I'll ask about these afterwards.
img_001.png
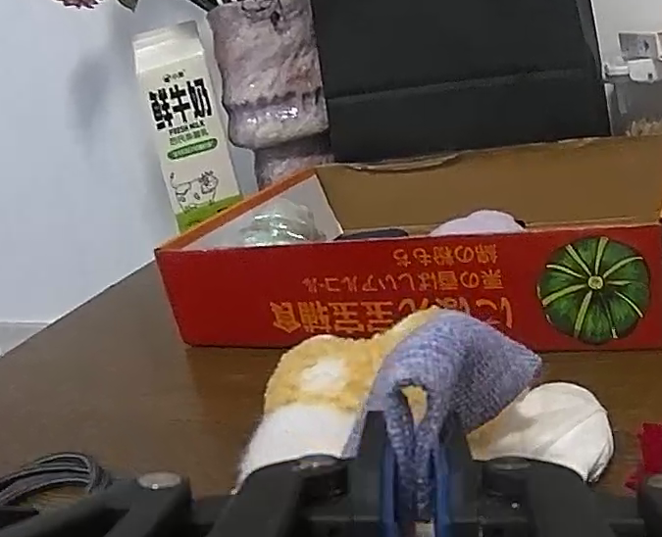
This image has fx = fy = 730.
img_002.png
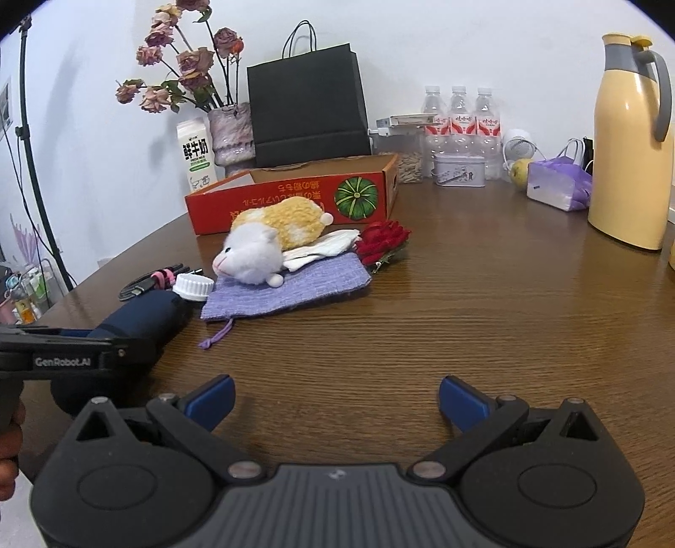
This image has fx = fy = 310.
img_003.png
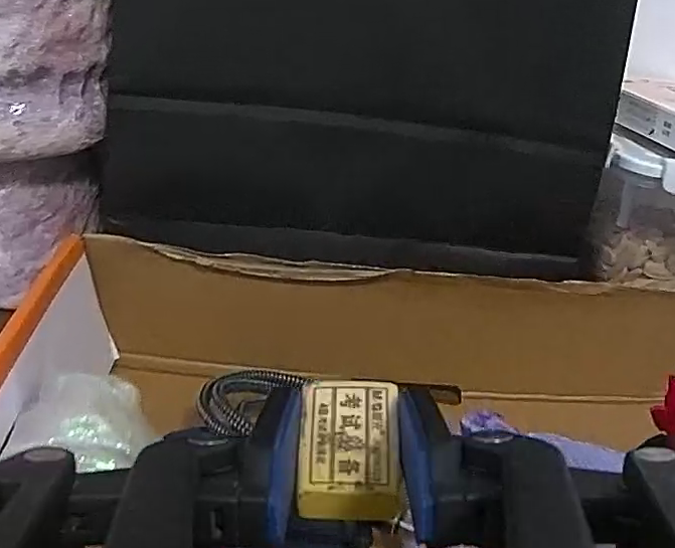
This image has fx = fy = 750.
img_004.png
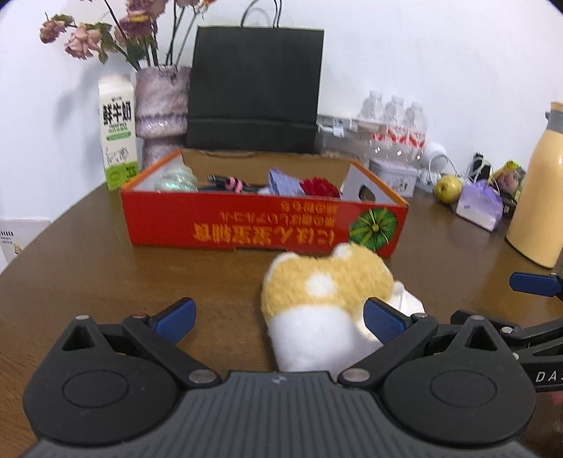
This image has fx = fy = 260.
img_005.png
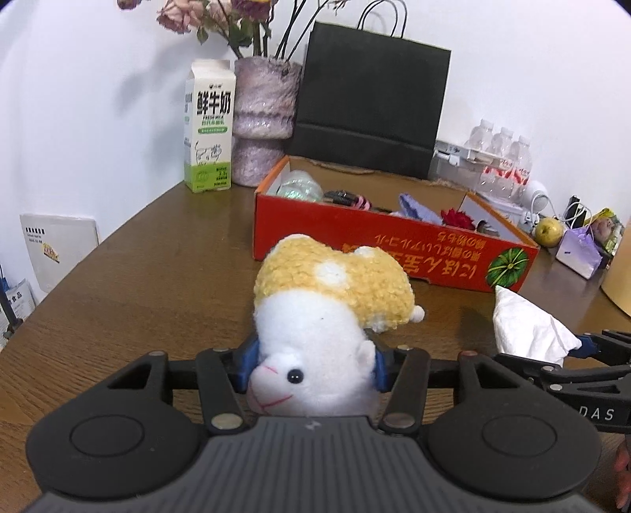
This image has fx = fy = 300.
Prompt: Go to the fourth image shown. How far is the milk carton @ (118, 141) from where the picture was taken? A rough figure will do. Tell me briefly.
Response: 41 cm.

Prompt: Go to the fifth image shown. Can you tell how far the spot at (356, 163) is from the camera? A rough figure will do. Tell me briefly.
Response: Looks like 50 cm.

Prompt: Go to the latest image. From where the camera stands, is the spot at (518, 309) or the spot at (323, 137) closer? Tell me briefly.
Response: I'd say the spot at (518, 309).

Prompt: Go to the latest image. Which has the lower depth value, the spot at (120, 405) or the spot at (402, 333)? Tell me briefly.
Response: It's the spot at (120, 405).

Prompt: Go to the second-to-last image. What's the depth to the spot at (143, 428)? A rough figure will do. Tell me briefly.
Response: I'd say 4 cm.

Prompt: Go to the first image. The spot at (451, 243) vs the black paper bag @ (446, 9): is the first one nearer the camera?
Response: yes

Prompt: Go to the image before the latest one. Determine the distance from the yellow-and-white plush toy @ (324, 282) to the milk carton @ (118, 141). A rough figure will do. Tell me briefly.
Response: Around 47 cm.

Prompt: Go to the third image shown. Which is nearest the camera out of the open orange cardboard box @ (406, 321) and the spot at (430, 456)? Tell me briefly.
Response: Looks like the spot at (430, 456).

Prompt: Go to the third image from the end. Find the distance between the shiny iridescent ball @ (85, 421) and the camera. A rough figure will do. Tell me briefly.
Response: Somewhere near 23 cm.

